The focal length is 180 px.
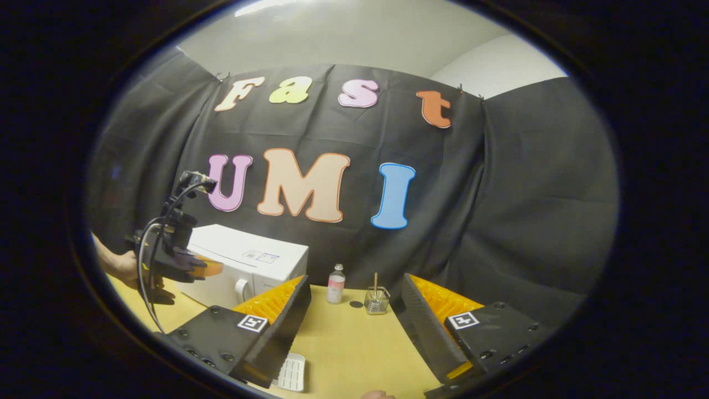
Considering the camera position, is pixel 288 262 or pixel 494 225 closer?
pixel 288 262

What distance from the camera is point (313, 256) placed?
0.739 metres

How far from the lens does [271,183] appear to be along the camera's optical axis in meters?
0.713

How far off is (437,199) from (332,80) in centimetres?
87.8

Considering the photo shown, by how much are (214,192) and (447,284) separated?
4.404ft

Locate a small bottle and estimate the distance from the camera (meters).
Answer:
(334, 284), 0.611 meters

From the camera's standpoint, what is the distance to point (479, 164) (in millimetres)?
761

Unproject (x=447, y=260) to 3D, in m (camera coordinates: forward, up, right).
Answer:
(0.817, -0.344, 0.494)

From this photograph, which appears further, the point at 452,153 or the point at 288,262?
the point at 452,153

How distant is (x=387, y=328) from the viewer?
47.9cm

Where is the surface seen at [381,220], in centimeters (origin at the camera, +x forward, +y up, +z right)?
(76.0, -8.0, 11.4)

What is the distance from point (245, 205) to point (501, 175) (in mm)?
1211

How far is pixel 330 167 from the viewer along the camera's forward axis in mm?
732

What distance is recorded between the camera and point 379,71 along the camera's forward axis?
74.6cm

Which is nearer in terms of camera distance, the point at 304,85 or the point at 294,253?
the point at 294,253

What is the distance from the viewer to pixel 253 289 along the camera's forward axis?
0.326 m

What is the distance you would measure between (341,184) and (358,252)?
34.5 cm

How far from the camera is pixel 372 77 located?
29.30 inches
